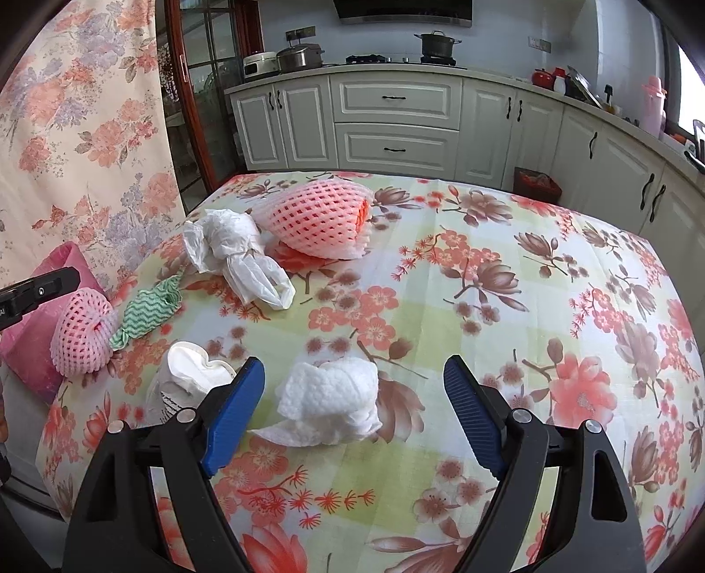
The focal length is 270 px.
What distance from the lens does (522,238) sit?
27.0 cm

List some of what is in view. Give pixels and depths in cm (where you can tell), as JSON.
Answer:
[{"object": "squashed white paper cup", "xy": [190, 378], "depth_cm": 13.0}, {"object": "crumpled white tissue wad", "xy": [331, 396], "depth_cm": 12.0}, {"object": "larger pink foam net", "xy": [317, 220]}, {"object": "knotted white plastic bag", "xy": [238, 260], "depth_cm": 22.3}]

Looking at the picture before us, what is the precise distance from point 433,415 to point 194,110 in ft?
6.848

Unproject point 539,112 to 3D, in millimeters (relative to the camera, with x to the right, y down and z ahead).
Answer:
(991, -959, 958)

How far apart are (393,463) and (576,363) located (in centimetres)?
16.8

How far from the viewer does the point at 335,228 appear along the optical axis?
0.227 meters

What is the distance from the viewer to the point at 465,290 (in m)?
0.225

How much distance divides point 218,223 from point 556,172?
1.641 m

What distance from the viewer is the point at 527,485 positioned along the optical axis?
0.042m

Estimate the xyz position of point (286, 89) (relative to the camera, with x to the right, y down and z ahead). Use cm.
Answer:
(-42.1, -125.3, 130.5)

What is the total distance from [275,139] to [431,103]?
1050 millimetres

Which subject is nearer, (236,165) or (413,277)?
(413,277)

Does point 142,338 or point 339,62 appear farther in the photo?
point 339,62

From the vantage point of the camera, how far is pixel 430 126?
1.277 m

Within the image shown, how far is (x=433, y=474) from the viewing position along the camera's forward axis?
13.1 cm

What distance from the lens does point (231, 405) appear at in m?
0.080

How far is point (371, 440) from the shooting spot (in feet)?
0.491

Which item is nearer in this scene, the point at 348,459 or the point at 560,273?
the point at 348,459
